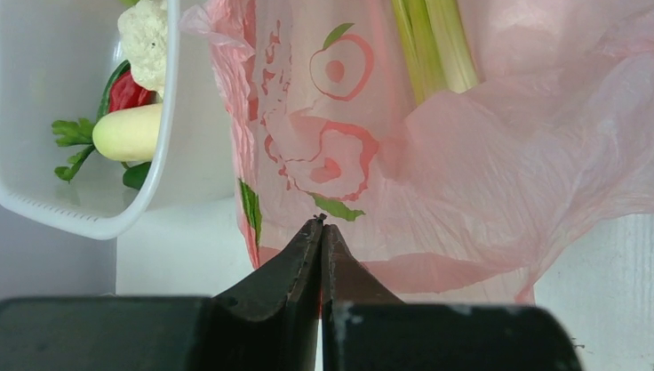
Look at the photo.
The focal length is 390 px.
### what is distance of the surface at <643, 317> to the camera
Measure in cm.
The surface at <643, 317> sits about 25.8 cm away.

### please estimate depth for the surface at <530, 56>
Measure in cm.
Roughly 29.2 cm.

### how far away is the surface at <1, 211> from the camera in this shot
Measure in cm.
Approximately 49.3 cm.

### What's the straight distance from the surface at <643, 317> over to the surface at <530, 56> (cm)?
It comes to 20.3 cm.

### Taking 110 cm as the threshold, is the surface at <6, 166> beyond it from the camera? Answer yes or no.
No

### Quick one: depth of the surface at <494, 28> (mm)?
Roughly 305 mm.

